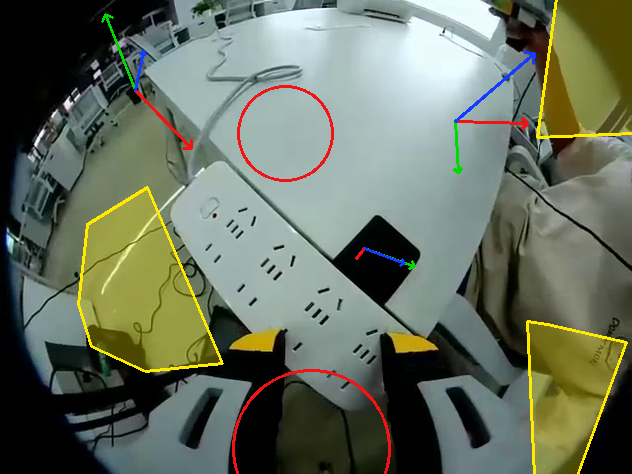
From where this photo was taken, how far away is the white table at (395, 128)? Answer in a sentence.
By my estimate, the white table at (395, 128) is 0.206 metres from the camera.
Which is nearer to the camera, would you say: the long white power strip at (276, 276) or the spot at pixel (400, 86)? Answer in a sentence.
Between the spot at pixel (400, 86) and the long white power strip at (276, 276), the nearer to the camera turns out to be the long white power strip at (276, 276).
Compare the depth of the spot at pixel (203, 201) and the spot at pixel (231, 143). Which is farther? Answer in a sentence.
Comparing the spot at pixel (203, 201) with the spot at pixel (231, 143), the object at greater depth is the spot at pixel (231, 143).
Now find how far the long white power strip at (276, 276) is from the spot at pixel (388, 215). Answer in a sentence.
A string stretched from the spot at pixel (388, 215) to the long white power strip at (276, 276) would measure 0.100 metres.
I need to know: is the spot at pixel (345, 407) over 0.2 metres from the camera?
No
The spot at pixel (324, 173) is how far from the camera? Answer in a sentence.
The spot at pixel (324, 173) has a depth from the camera of 0.176 metres.
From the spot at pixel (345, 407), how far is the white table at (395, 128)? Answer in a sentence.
From the spot at pixel (345, 407) to the white table at (395, 128) it is 0.267 metres.
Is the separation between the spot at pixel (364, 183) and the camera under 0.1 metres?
No
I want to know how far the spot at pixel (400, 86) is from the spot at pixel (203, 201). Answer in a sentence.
In the real scene, the spot at pixel (400, 86) and the spot at pixel (203, 201) are separated by 0.317 metres, point to point.
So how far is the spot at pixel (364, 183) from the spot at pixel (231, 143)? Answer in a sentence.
A straight line from the spot at pixel (364, 183) to the spot at pixel (231, 143) would be 0.144 metres long.
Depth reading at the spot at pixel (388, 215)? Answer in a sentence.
In camera coordinates, the spot at pixel (388, 215) has a depth of 0.166 metres.
